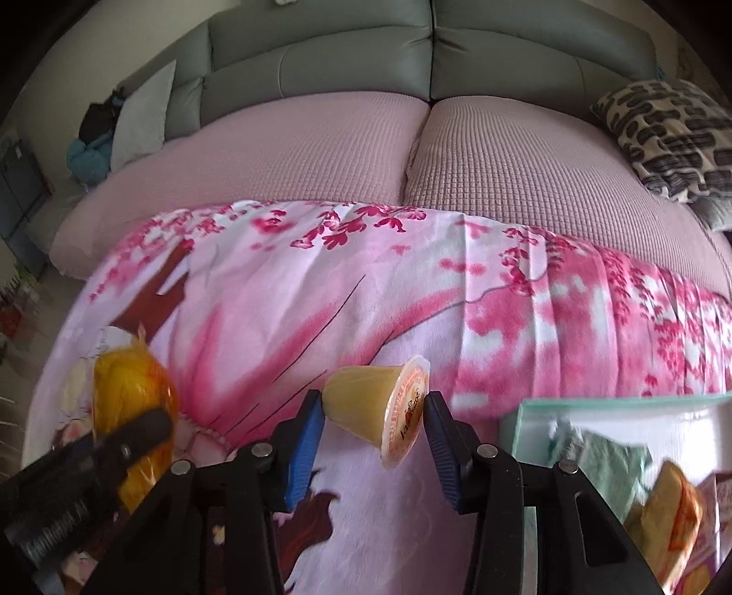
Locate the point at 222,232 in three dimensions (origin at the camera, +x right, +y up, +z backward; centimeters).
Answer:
(-14.2, 8.6, -23.3)

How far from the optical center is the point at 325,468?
0.419 ft

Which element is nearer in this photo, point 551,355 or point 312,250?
point 551,355

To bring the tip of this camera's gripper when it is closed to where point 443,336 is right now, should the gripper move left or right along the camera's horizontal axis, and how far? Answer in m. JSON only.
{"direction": "right", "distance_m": 0.040}

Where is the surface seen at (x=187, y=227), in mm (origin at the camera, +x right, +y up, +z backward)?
(-206, 107, -255)

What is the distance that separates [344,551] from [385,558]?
20mm

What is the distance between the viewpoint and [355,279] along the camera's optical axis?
0.18 meters

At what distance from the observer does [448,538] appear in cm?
10.2

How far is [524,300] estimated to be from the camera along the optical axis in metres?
0.17

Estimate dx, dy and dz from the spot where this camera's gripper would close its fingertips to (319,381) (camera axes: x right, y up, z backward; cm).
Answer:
(-3.0, 0.4, -2.4)

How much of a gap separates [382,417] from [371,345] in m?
0.07

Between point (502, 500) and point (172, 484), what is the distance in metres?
0.09

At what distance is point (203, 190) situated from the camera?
12.40 inches

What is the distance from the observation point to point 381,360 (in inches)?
6.10

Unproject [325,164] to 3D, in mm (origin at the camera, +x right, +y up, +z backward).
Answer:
(-56, 196, -306)

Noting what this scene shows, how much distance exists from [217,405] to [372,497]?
10.5cm

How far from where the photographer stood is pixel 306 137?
35.8 centimetres

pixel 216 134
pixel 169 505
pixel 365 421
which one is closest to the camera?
pixel 169 505

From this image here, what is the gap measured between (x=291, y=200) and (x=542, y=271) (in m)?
0.25

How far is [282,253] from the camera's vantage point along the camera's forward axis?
202 mm

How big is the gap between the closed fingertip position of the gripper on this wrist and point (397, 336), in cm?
4.5

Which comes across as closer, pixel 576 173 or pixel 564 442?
pixel 564 442

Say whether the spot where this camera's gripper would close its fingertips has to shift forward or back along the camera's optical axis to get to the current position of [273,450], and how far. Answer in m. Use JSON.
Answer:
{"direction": "back", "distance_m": 0.053}

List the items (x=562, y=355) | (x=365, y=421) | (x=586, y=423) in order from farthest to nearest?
(x=562, y=355) > (x=586, y=423) > (x=365, y=421)

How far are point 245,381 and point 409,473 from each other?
10.7 centimetres

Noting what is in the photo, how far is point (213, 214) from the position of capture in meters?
0.25
